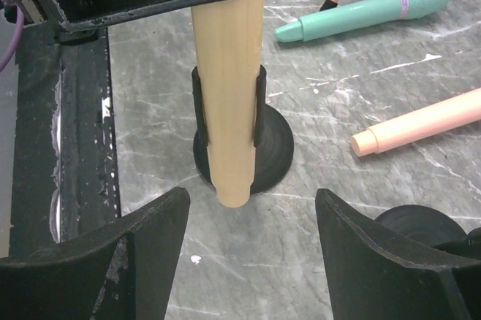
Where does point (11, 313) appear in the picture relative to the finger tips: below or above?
In the picture, point (11, 313) is below the finger tips.
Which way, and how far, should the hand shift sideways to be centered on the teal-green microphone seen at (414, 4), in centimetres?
Should be 20.3 centimetres to the right.
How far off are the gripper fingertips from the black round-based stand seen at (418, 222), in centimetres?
My estimate: 24.2 centimetres.
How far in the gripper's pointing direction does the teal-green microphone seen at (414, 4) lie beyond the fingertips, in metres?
0.334 metres more.
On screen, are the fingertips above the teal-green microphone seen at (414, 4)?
No.
